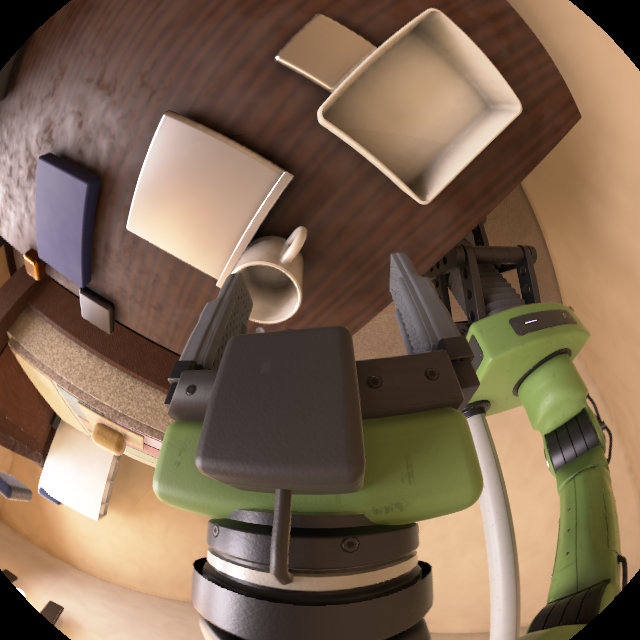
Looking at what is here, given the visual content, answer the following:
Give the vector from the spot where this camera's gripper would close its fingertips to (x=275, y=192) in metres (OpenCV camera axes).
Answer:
(-0.046, -0.112, 0.081)

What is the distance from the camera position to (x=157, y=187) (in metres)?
0.22

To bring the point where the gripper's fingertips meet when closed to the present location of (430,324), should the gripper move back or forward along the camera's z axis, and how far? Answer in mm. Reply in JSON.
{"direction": "back", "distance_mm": 61}

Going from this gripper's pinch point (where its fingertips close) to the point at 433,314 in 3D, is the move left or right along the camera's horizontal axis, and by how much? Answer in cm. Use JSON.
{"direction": "right", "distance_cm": 5.1}

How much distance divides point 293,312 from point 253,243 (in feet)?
0.33

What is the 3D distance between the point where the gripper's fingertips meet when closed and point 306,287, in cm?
20.1

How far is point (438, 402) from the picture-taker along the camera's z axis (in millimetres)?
60

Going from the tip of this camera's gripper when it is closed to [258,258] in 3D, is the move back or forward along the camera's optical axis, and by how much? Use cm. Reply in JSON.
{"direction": "forward", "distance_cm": 9.0}

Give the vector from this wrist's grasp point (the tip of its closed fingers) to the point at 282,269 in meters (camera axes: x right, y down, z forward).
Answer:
(-0.037, -0.026, 0.091)

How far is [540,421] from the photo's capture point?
0.27 m

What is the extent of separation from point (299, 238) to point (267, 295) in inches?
4.59

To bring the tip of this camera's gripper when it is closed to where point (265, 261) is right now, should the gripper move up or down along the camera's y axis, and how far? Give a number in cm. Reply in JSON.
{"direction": "up", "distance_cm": 3.4}

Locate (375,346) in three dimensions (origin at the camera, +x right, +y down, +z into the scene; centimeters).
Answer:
(39.9, 19.0, 171.9)

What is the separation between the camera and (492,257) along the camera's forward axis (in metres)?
0.45

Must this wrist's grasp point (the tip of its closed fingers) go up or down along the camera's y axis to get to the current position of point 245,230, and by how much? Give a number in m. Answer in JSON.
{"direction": "up", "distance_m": 0.082}

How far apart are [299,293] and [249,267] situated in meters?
0.10

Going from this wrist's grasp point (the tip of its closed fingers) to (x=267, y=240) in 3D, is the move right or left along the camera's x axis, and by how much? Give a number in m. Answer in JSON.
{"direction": "left", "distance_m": 0.062}

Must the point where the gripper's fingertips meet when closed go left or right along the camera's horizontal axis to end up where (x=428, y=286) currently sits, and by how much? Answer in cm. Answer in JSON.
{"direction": "right", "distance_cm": 5.6}

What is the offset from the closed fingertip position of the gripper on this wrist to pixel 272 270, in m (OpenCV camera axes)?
(-0.064, -0.042, 0.172)

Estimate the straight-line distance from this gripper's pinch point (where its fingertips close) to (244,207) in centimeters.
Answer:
16.6
